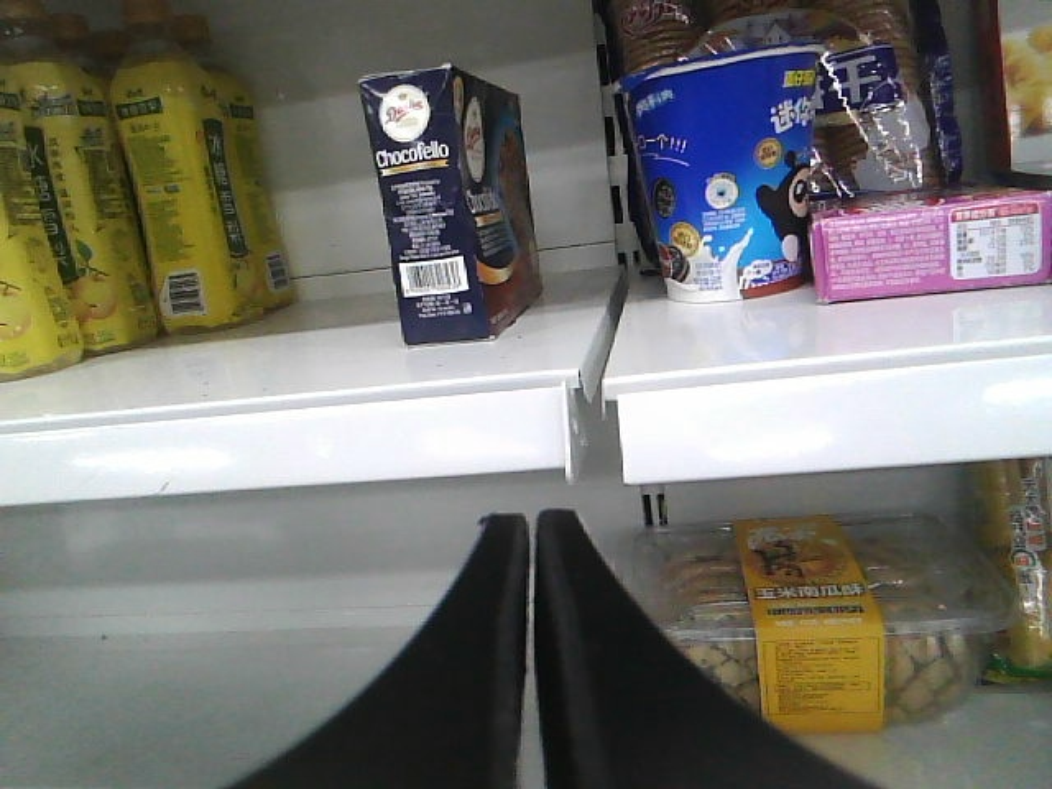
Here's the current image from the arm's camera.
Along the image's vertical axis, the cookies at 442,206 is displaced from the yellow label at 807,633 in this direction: up.
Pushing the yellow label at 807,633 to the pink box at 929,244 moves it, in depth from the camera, closer
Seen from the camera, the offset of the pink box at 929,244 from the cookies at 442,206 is 19.5 centimetres right, 2.1 centimetres down and 2.9 centimetres back.
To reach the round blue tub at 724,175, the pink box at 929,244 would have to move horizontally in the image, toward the left.
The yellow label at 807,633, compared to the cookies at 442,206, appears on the right side in the image.
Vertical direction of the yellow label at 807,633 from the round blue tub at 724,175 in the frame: down
